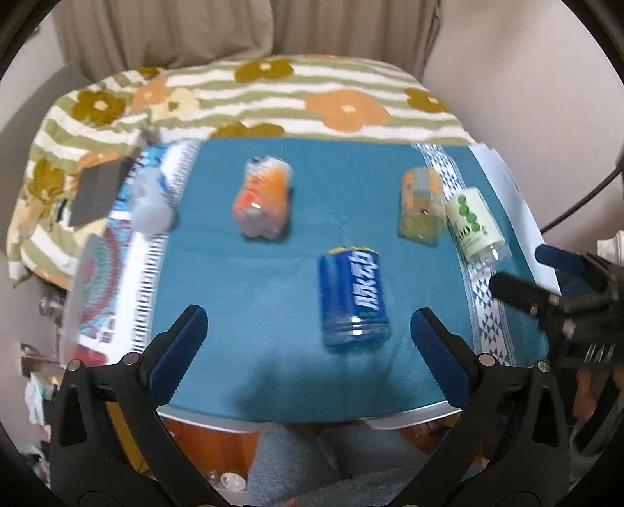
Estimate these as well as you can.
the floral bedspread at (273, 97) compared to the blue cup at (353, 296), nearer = the blue cup
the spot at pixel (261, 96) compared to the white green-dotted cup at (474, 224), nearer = the white green-dotted cup at (474, 224)
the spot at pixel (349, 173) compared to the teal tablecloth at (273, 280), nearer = the teal tablecloth at (273, 280)
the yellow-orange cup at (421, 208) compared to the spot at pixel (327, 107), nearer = the yellow-orange cup at (421, 208)
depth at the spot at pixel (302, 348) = 0.224 m
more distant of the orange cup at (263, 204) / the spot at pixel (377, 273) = the orange cup at (263, 204)
